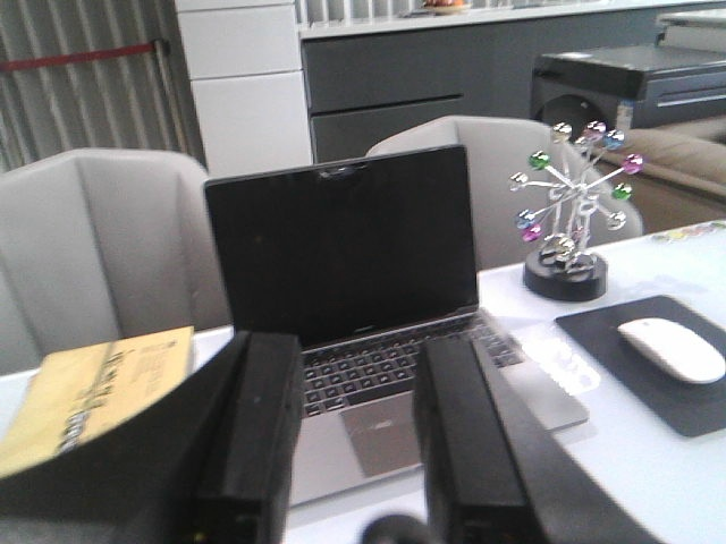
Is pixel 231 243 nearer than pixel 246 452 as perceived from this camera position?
No

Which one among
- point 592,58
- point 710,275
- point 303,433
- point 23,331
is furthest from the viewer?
point 592,58

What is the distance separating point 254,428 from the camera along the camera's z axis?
0.282 ft

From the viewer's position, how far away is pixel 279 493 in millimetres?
83

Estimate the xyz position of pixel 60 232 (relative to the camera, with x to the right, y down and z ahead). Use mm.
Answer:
(-471, -22, 872)

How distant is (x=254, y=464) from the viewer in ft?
0.259

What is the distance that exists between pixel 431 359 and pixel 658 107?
1.928m

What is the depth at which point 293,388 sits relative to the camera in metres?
0.101

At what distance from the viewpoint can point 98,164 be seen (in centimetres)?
89.9

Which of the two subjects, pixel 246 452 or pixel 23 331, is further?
pixel 23 331

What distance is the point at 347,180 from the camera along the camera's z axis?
1.986ft

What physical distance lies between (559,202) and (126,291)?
688mm

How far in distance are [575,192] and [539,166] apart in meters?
0.072

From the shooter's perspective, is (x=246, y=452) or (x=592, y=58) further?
(x=592, y=58)

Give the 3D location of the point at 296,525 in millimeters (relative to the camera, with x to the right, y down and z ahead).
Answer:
(-53, 219, 441)

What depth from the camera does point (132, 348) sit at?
22.03 inches

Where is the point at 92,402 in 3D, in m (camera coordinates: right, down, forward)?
(-0.237, 0.136, 0.490)

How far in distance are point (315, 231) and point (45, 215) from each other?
1.657 ft

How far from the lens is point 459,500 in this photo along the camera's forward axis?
7.2 centimetres

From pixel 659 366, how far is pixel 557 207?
0.769 ft

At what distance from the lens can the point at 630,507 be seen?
43.7 cm

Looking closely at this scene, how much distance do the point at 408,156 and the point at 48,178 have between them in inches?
23.38

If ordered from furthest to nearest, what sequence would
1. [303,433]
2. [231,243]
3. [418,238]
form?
[418,238] > [231,243] > [303,433]
